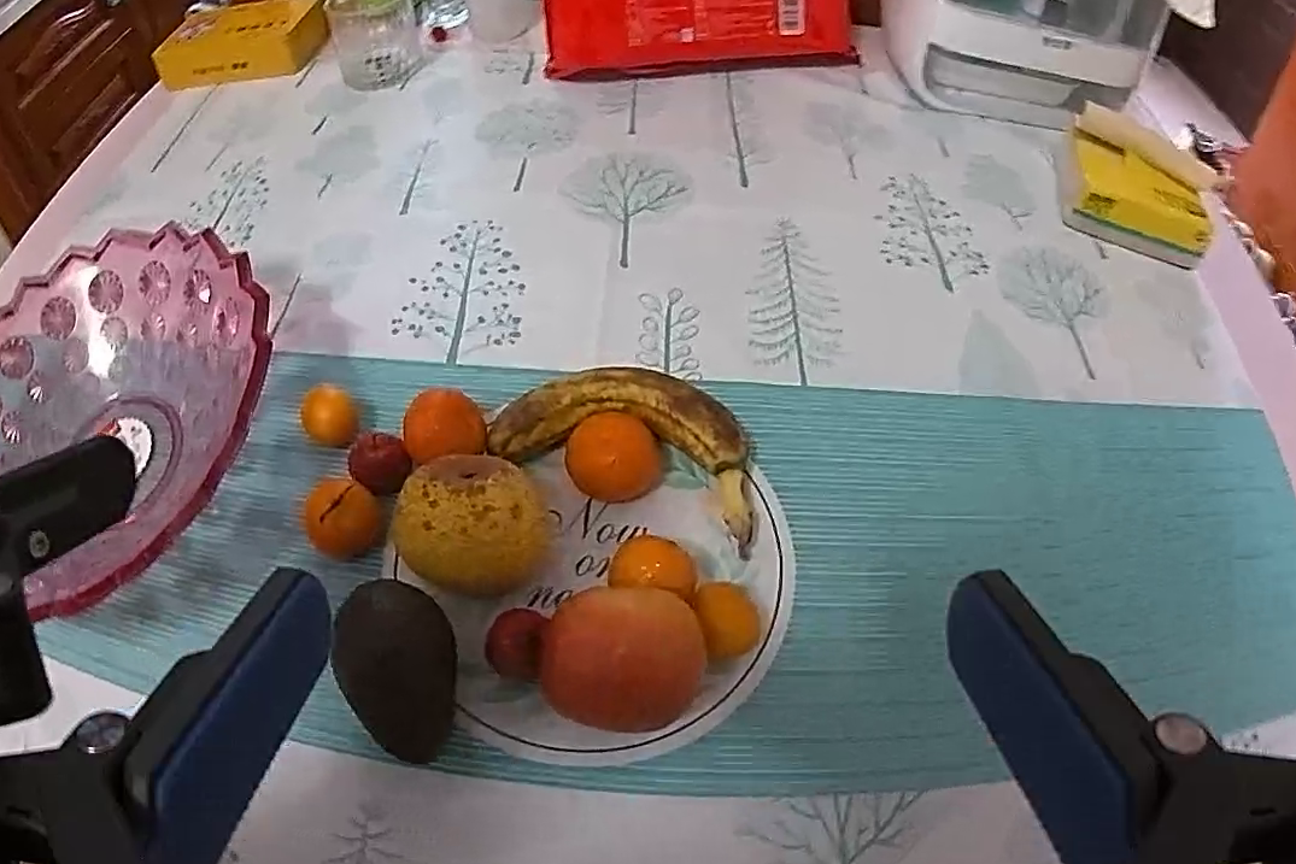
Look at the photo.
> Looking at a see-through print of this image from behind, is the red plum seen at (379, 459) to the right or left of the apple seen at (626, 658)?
right
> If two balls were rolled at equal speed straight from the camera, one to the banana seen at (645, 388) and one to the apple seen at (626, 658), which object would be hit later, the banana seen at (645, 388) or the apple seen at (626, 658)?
the banana
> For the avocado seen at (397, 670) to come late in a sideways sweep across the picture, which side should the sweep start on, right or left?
right
